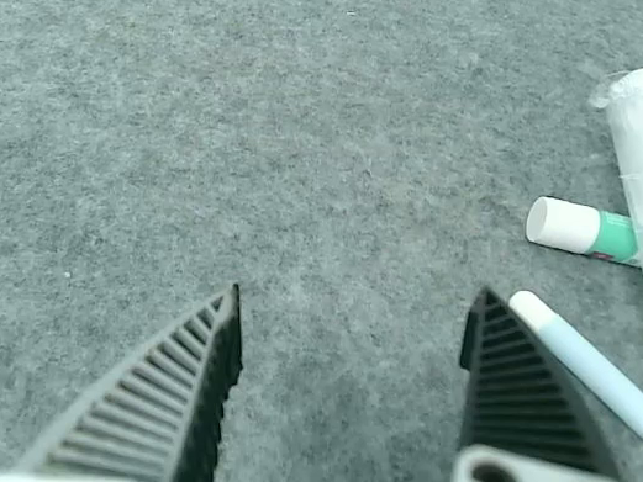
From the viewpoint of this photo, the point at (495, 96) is 0.268m away.
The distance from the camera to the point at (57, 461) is 0.079m.
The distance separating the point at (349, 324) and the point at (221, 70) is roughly 0.138m.
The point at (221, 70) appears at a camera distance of 0.258m.
